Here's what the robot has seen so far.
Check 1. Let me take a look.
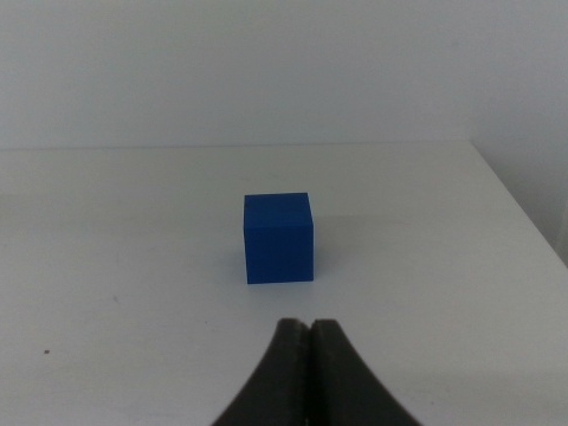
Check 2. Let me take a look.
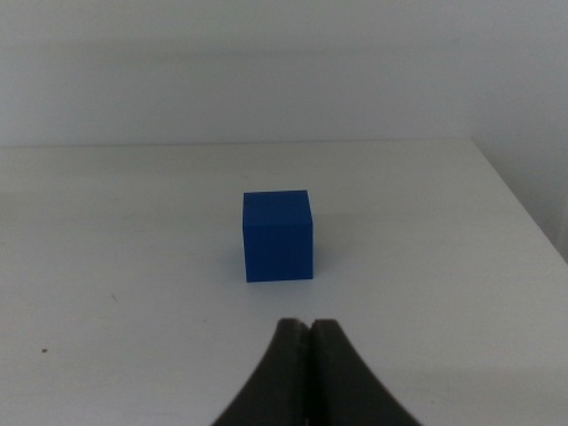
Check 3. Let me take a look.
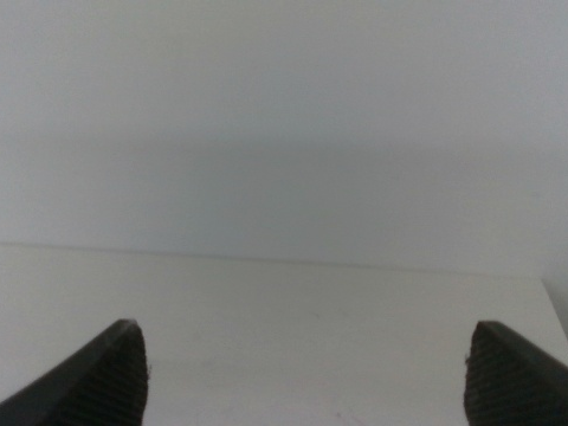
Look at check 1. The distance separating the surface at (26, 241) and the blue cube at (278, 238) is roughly 234 mm.
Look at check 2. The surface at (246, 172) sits 581 mm from the camera.
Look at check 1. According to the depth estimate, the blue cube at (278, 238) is 383 mm from the camera.
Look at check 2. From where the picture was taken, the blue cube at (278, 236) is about 383 mm away.
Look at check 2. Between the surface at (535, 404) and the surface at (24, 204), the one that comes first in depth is the surface at (535, 404).
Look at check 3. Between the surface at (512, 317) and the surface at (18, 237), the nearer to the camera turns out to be the surface at (512, 317).
